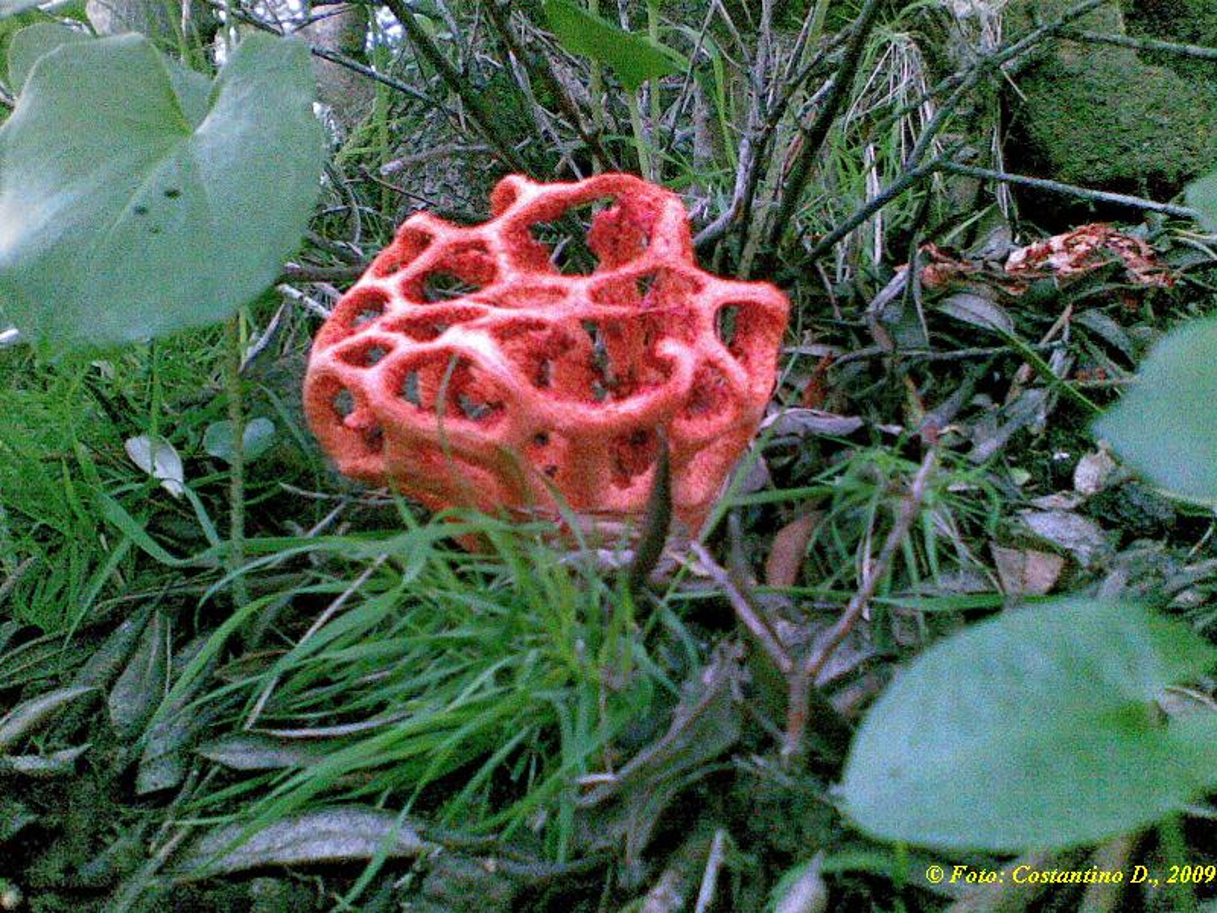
How long do you think the red lattice fungus at column 546, row 356 is? Give it in cm.

10.3cm.

